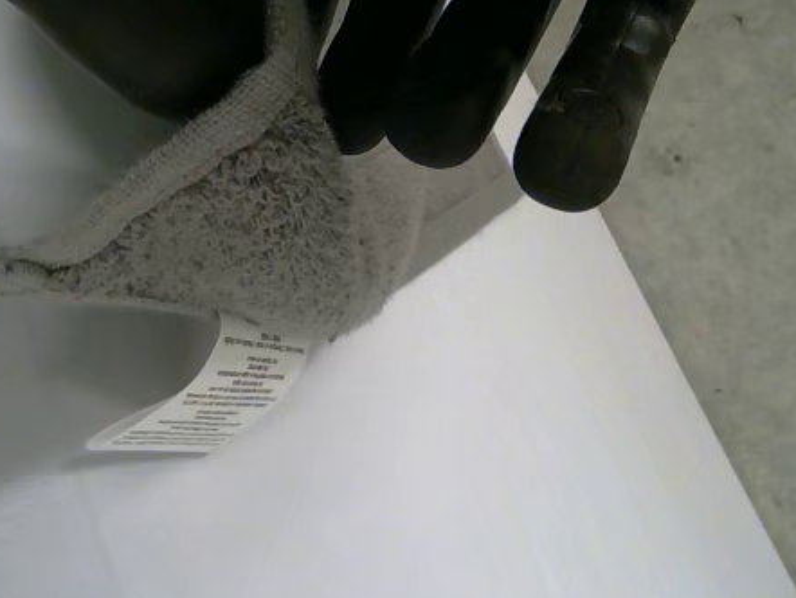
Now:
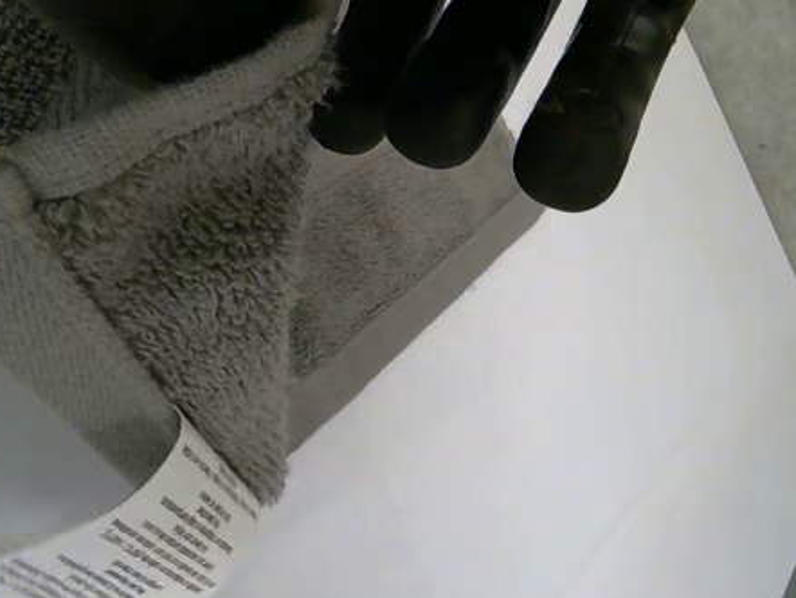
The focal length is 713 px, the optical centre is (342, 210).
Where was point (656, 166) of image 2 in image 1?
[634, 449]
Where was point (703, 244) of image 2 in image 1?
[692, 539]
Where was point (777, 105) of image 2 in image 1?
[730, 347]
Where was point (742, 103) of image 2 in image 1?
[693, 343]
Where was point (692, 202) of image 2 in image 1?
[672, 484]
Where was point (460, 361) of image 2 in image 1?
out of view
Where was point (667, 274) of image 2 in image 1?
out of view
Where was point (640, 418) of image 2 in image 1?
out of view
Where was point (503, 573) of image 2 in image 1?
out of view
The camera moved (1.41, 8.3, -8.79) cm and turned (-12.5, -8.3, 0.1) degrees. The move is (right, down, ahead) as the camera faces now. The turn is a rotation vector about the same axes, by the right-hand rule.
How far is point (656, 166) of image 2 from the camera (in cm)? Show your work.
Match in image 1: (634, 449)
Lens distortion: small
Without the rotation = (634, 449) rotated by (12.5, 8.3, -0.1) degrees = (745, 295)
Shift in y = 295 − 166 = 129 px
Pixels from centre = 295 − 210 = 85 px
Depth = (focal length × move down − pixels from centre × move ahead) / shift = (713 × 8.3 − 85 × (-8.79)) / 129 = (5917.9 − (-747.15)) / 129 = 6665.05 / 129 = 51.7 cm
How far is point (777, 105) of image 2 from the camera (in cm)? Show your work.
Match in image 1: (730, 347)
Lens distortion: small
Without the rotation = (730, 347) rotated by (12.5, 8.3, -0.1) degrees = (867, 194)
Shift in x = 867 − 777 = 90 px
Pixels from centre = 867 − 342 = 525 px
Depth = (focal length × move right − pixels from centre × move ahead) / shift = (713 × 1.41 − 525 × (-8.79)) / 90 = (1005.33 − (-4614.75)) / 90 = 5620.08 / 90 = 62.4 cm
